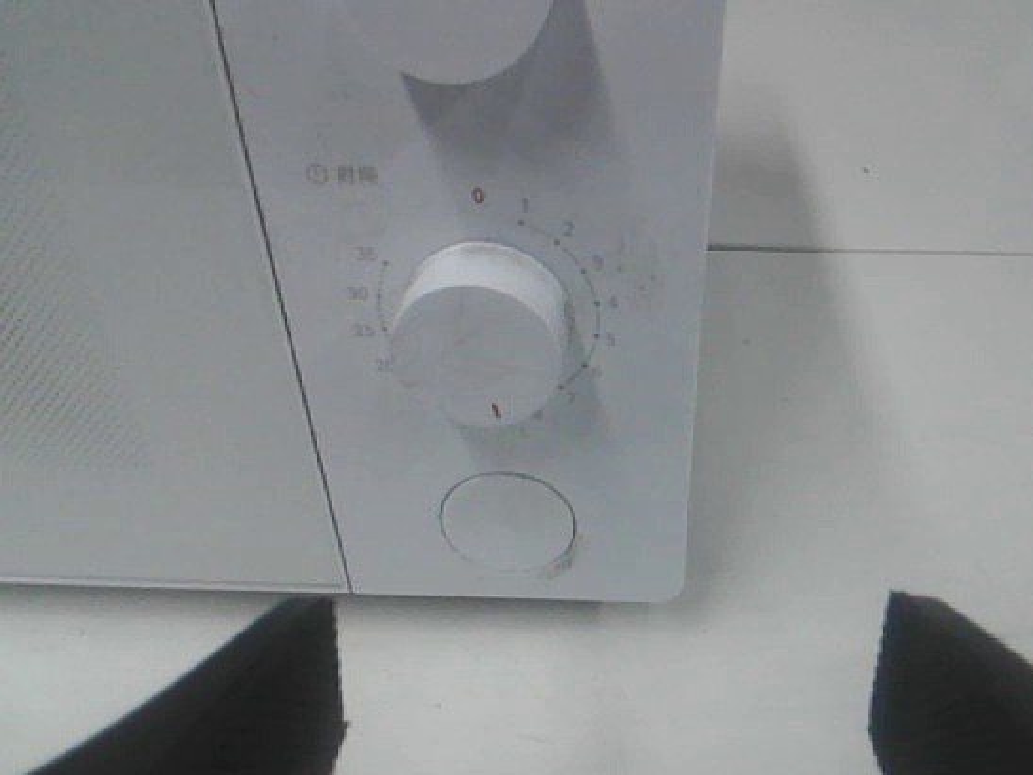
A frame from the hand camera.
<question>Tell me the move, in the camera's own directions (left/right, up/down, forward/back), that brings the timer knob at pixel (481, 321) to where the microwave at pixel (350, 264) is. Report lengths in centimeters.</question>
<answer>3.0 centimetres left; 1.4 centimetres up; 1.3 centimetres forward</answer>
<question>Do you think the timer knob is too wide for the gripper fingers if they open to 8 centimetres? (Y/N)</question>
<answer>N</answer>
